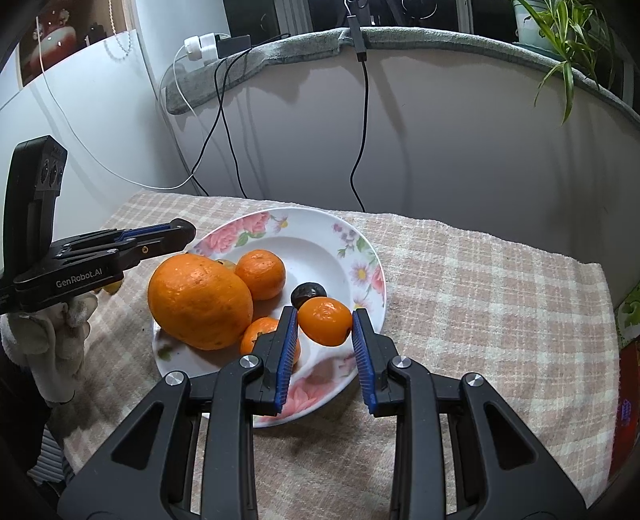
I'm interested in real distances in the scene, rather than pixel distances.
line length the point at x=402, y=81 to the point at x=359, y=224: 207mm
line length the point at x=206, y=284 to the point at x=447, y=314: 164mm
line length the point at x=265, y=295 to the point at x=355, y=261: 70mm
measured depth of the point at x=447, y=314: 163mm
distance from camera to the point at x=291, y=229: 216mm
